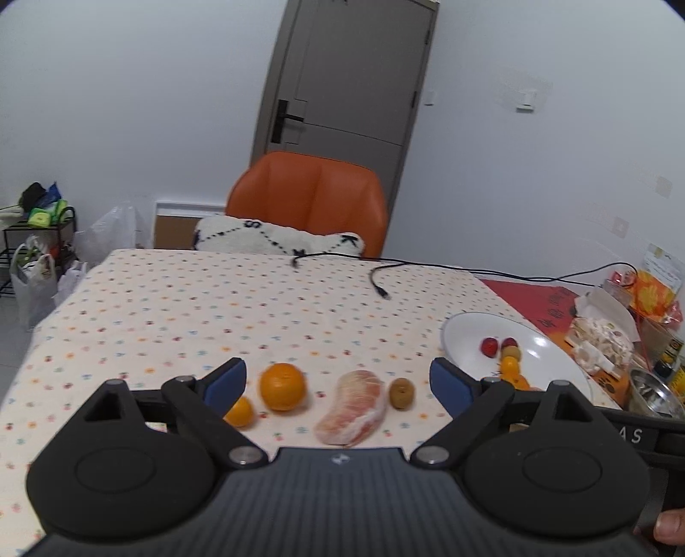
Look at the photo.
From the image, the width of the kiwi at pixel <401, 392> is estimated at 2.3 cm.
The pomelo segment at pixel <353, 409> and the kiwi at pixel <401, 392> sit about 4.9 cm from each other.
